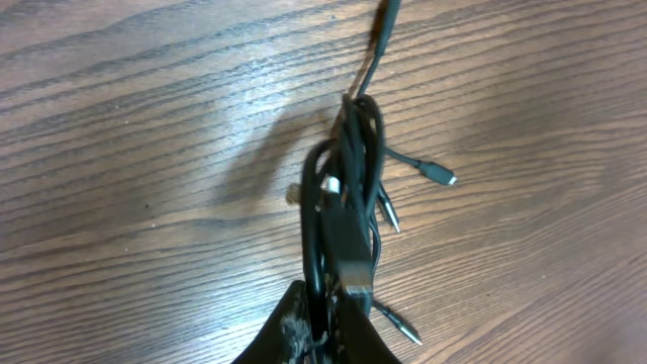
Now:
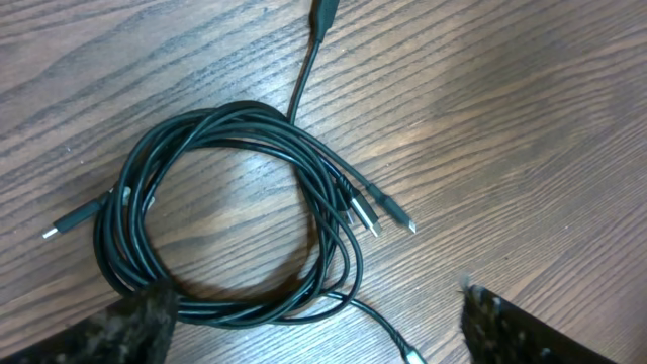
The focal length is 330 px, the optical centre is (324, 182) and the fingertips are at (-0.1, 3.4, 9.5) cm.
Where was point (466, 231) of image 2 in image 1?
[460, 263]
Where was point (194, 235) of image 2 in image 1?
[217, 216]
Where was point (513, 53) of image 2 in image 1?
[533, 110]
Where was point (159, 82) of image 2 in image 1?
[219, 61]
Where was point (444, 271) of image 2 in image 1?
[433, 296]
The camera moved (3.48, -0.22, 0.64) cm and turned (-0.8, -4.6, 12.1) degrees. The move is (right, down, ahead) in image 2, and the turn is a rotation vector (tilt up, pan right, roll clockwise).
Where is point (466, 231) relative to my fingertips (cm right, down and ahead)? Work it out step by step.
Same point in image 1: (460, 263)
Lens distortion: small
Corrected for the turn = (460, 263) rotated by (0.8, 4.6, -12.1) degrees = (506, 227)
Disparity in x = 506 − 466 = 40 px
Pixels from centre = 506 − 324 = 182 px
Depth = (focal length × move right − pixels from centre × move ahead) / disparity = (330 × 3.48 − 182 × 0.64) / 40 = (1148.4 − 116.48) / 40 = 1031.92 / 40 = 25.8 cm
Right of the camera = (x − centre x) × depth / focal length = (466 − 324) × 25.8 / 330 = 11.1 cm
Down from the camera = (y − centre y) × depth / focal length = (231 − 182) × 25.8 / 330 = 3.8 cm
From the fingertips = (right, down, depth) − fingertips = (11.1, 3.8, 25.8) − (-0.1, 3.4, 9.5) = (11.2, 0.4, 16.3) cm
Would the fingertips close on that exact spot? no
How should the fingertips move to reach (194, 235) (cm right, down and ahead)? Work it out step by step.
Same point in image 1: (217, 216)
Lens distortion: small
Corrected for the turn = (217, 216) rotated by (0.8, 4.6, -12.1) degrees = (254, 229)
Disparity in x = 254 − 194 = 60 px
Pixels from centre = 254 − 324 = -70 px
Depth = (focal length × move right − pixels from centre × move ahead) / disparity = (330 × 3.48 − (-70) × 0.64) / 60 = (1148.4 − (-44.8)) / 60 = 1193.2 / 60 = 19.9 cm
Right of the camera = (x − centre x) × depth / focal length = (194 − 324) × 19.9 / 330 = -7.8 cm
Down from the camera = (y − centre y) × depth / focal length = (235 − 182) × 19.9 / 330 = 3.2 cm
From the fingertips = (right, down, depth) − fingertips = (-7.8, 3.2, 19.9) − (-0.1, 3.4, 9.5) = (-7.7, -0.2, 10.4) cm
Would the fingertips close on that exact spot? no
